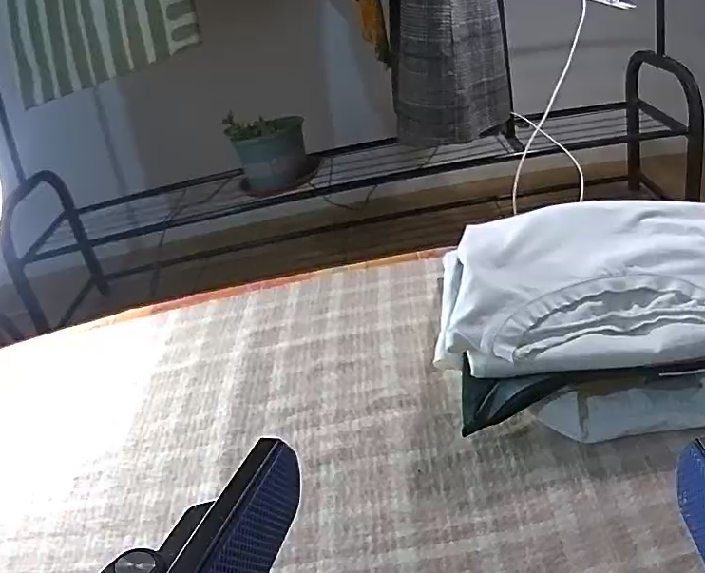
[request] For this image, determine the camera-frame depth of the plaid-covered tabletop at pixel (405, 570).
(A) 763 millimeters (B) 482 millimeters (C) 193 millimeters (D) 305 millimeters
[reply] (D) 305 millimeters
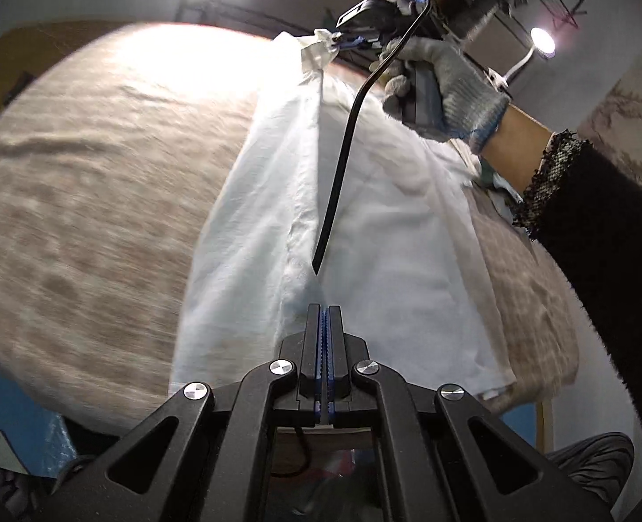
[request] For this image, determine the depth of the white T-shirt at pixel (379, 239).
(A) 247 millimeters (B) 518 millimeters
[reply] (A) 247 millimeters
